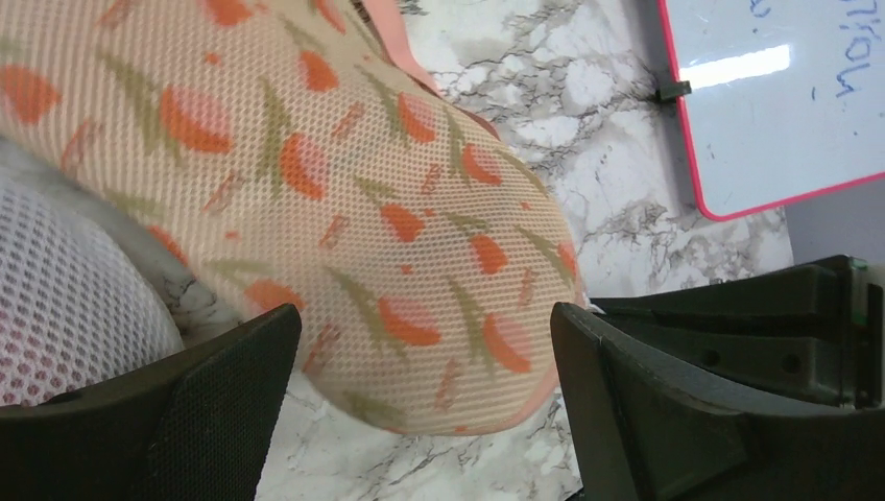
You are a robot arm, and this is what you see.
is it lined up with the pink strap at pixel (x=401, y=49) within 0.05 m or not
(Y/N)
Y
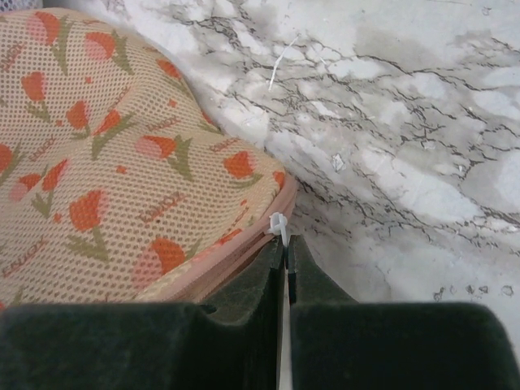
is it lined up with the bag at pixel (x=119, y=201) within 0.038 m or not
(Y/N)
N
